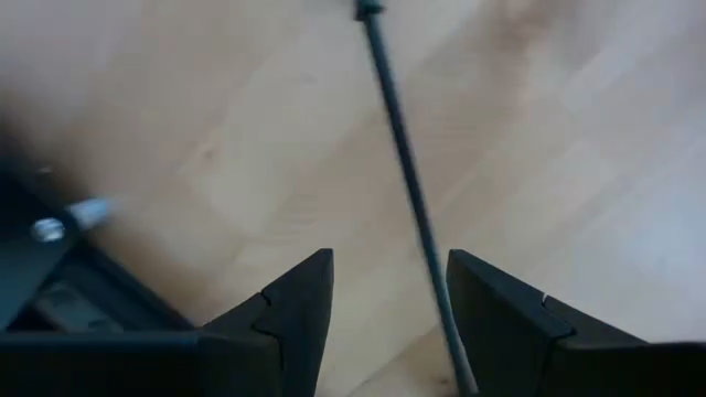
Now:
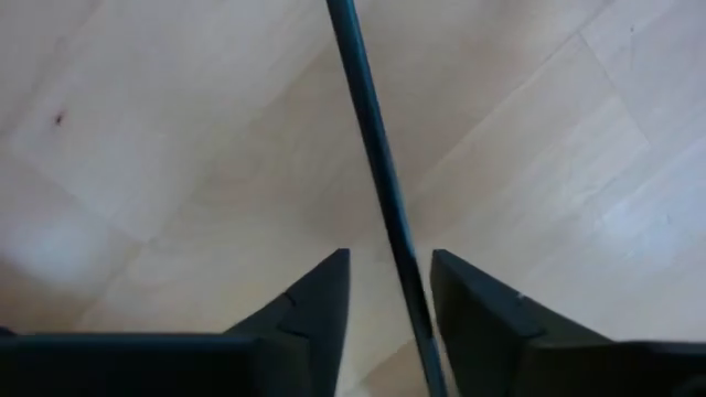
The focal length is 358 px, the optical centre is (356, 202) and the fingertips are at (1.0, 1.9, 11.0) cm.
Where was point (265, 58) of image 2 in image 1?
[337, 120]
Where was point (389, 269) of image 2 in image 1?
[421, 265]
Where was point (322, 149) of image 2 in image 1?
[375, 178]
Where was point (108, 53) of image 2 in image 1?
[243, 117]
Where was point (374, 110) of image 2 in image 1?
[409, 152]
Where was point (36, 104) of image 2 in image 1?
[197, 147]
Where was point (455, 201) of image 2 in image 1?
[470, 213]
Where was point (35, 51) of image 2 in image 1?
[202, 116]
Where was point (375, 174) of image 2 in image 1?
[411, 194]
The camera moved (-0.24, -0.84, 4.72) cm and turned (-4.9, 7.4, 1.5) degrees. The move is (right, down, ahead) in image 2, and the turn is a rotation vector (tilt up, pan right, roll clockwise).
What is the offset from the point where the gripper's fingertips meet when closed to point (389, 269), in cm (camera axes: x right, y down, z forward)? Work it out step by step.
In image 1: (421, 265)
Lens distortion: small
With the camera's turn undone = (421, 265) rotated by (4.9, -7.4, -1.5) degrees = (375, 232)
Disparity in y = 232 - 269 = -37 px
Pixels from centre = 232 - 202 = 30 px
Depth = (focal length * move down - pixels from centre * move ahead) / disparity = (358 * (-0.84) - 30 * 4.72) / (-37) = (-300.72 - 141.6) / (-37) = -442.32 / (-37) = 12.0 cm
Right of the camera = (x - centre x) * depth / focal length = (389 - 356) * 12.0 / 358 = 1.1 cm
Down from the camera = (y - centre y) * depth / focal length = (269 - 202) * 12.0 / 358 = 2.2 cm
Offset = (right, down, depth) - fingertips = (1.1, 2.2, 12.0) - (1.0, 1.9, 11.0) = (0.1, 0.3, 1.0) cm
If I closed now, would that point be between the fingertips? maybe
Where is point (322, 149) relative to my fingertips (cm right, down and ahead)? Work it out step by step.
In image 1: (375, 178)
Lens distortion: small
With the camera's turn undone = (375, 178) rotated by (4.9, -7.4, -1.5) degrees = (328, 147)
Disparity in x = 328 - 322 = 6 px, too small to triangulate
Estimated depth ≈ 10.6 cm
Right of the camera = (x - centre x) * depth / focal length = (322 - 356) * 10.6 / 358 = -1.0 cm
Down from the camera = (y - centre y) * depth / focal length = (149 - 202) * 10.6 / 358 = -1.6 cm
Offset = (right, down, depth) - fingertips = (-1.0, -1.6, 10.6) - (1.0, 1.9, 11.0) = (-2.0, -3.5, -0.4) cm
If I closed now, would that point be between the fingertips? no
